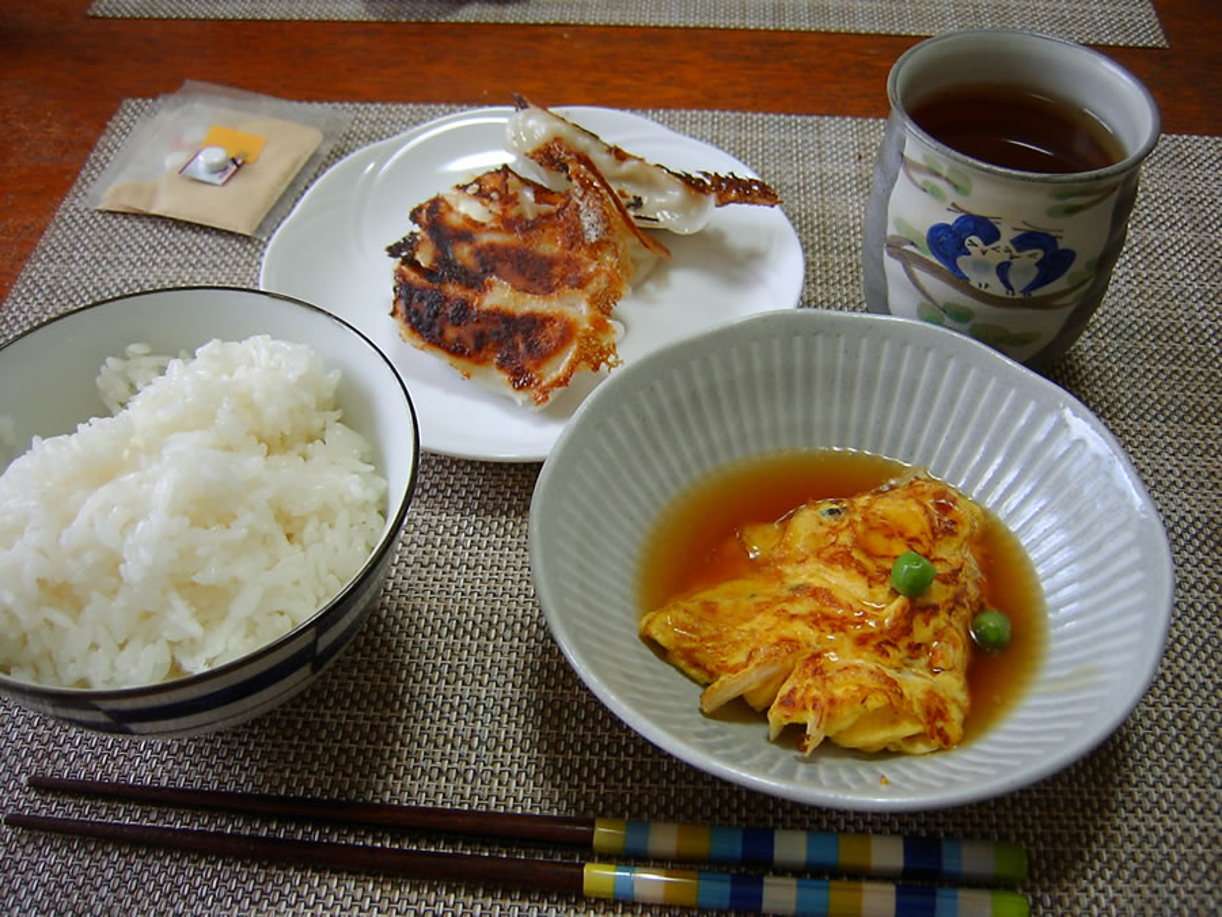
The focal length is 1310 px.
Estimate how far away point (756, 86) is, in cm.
49.8
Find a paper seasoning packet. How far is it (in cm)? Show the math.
Position in the image: (217, 159)
Edges: (90, 189), (342, 132)
Apparent span = √((342 - 90)² + (189 - 132)²) = 258 px
Physical span ≈ 9.1 cm
Depth = focal length · physical span / apparent span = 1310 · 9.1 / 258 = 46.2 cm
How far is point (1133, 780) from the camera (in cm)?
30.1
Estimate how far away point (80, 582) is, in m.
0.288
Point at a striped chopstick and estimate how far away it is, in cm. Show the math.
Position in the image: (618, 837)
Edges: (34, 783), (1025, 871)
Apparent span = √((1025 - 34)² + (871 - 783)²) = 995 px
Physical span ≈ 22.0 cm
Depth = focal length · physical span / apparent span = 1310 · 22.0 / 995 = 29.0 cm
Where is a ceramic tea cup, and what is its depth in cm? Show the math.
Position in the image: (1004, 188)
Edges: (966, 332), (1044, 36)
Apparent span = √((1044 - 966)² + (332 - 36)²) = 306 px
Physical span ≈ 8.1 cm
Depth = focal length · physical span / apparent span = 1310 · 8.1 / 306 = 34.7 cm
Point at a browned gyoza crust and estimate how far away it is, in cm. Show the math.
Position in the image: (517, 277)
Edges: (395, 299), (664, 253)
Apparent span = √((664 - 395)² + (299 - 253)²) = 273 px
Physical span ≈ 8.0 cm
Depth = focal length · physical span / apparent span = 1310 · 8.0 / 273 = 38.4 cm
